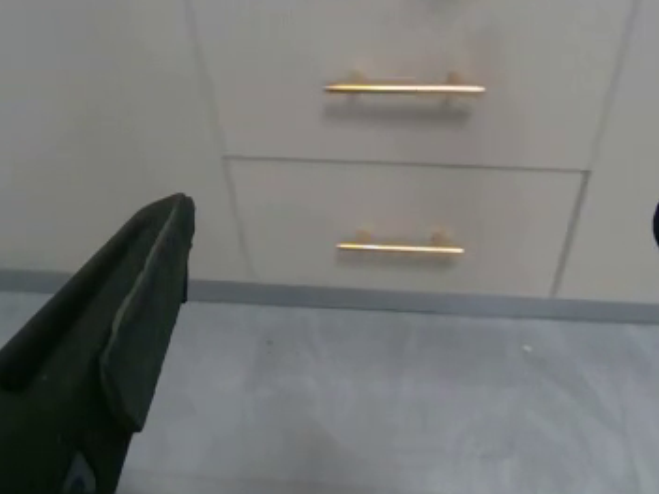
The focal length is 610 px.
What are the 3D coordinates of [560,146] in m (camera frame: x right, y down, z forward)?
(0.260, -0.113, 0.665)

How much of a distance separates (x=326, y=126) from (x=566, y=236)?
1.127 feet

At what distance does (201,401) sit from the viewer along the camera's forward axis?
0.81 meters

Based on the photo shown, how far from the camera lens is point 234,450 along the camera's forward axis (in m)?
0.76

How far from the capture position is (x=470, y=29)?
1.891 ft

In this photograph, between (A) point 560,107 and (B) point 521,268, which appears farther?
(B) point 521,268

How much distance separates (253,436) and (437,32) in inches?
20.29

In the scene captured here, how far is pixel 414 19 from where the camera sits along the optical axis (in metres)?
0.58

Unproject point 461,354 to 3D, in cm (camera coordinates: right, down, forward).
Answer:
(18.0, 14.5, 82.3)

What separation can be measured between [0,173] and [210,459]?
0.45 metres

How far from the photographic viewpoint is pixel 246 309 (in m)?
0.91

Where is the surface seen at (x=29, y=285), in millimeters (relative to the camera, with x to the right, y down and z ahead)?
(-454, 57, 977)

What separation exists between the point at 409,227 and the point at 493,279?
162mm

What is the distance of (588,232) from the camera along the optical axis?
0.76 m

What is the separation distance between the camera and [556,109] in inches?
24.82

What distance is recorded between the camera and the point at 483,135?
667 mm

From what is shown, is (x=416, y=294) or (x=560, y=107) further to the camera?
(x=416, y=294)

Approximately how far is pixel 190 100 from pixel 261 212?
0.583ft

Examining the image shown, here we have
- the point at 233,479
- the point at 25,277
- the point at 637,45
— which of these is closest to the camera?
the point at 637,45

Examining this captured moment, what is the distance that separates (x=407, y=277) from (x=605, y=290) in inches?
11.19

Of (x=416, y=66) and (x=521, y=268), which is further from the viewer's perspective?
(x=521, y=268)

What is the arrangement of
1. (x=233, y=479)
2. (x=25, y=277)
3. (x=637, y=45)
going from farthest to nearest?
1. (x=25, y=277)
2. (x=233, y=479)
3. (x=637, y=45)

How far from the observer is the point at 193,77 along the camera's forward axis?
25.90 inches
